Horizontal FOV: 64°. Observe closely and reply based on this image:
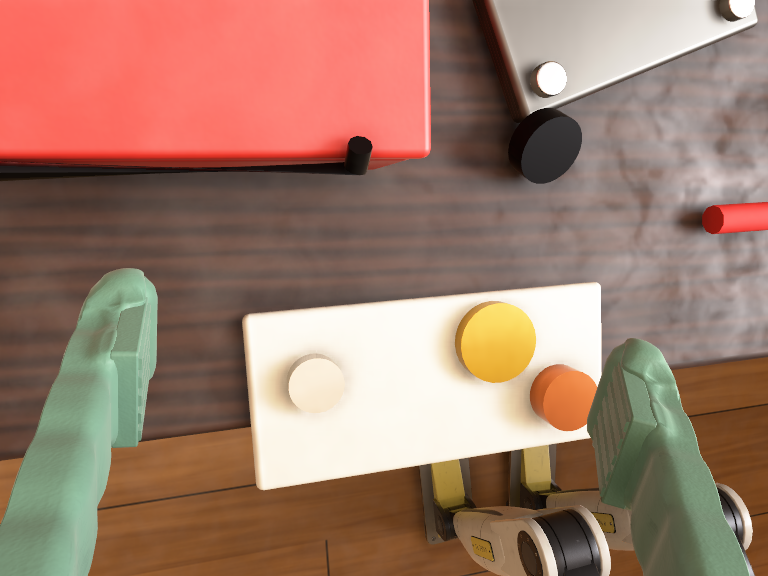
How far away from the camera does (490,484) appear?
130.8 centimetres

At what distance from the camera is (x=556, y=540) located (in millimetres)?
754

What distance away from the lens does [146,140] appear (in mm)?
276

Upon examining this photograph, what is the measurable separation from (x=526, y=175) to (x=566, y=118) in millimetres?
44

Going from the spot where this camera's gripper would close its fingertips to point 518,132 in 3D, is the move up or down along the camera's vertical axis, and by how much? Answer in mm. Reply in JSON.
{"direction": "up", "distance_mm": 122}

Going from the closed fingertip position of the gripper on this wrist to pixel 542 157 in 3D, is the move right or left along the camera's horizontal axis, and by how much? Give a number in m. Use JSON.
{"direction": "right", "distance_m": 0.107}

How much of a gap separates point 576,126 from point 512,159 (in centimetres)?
4.6

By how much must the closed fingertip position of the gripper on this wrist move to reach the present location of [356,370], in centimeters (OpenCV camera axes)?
(-1.8, 3.7, 23.4)

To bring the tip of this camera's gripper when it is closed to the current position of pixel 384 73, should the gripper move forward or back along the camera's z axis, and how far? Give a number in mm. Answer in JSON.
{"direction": "forward", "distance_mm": 122}

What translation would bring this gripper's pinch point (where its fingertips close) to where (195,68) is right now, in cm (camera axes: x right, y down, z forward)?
(-8.5, -11.8, 10.1)

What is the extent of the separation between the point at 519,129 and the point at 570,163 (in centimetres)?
4.8

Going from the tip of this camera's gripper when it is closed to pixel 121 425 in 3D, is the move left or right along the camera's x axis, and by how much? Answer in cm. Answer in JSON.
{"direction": "left", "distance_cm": 5.9}

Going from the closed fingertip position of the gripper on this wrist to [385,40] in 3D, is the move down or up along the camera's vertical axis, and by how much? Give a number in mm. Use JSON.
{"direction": "up", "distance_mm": 139}

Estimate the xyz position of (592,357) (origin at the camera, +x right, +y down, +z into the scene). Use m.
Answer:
(0.155, 0.052, 0.454)

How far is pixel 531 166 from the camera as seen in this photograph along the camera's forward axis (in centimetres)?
40.9

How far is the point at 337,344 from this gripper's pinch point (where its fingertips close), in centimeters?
23.2

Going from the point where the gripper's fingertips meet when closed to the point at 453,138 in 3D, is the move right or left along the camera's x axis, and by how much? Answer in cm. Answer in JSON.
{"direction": "right", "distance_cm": 4.8}

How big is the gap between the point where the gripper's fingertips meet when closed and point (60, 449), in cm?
9.1

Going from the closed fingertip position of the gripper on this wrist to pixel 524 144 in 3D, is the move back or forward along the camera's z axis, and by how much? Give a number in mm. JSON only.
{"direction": "forward", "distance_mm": 221}

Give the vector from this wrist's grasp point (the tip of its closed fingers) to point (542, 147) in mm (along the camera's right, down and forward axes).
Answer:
(105, -112, 227)
